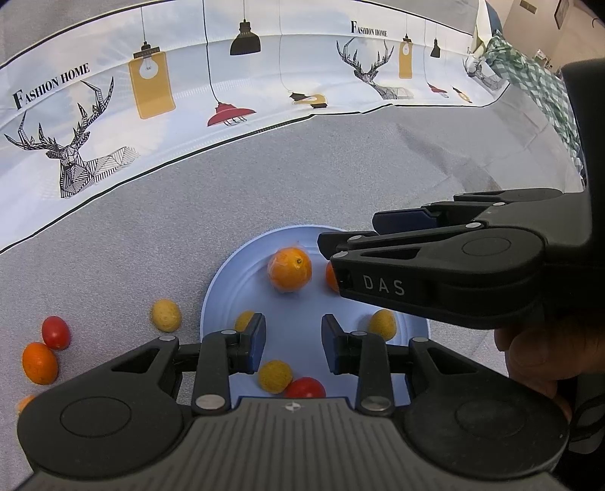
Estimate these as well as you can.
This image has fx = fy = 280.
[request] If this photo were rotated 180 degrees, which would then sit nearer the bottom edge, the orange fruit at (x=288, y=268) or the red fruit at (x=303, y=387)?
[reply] The orange fruit
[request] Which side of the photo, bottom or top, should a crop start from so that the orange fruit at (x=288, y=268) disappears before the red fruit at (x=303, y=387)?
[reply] Top
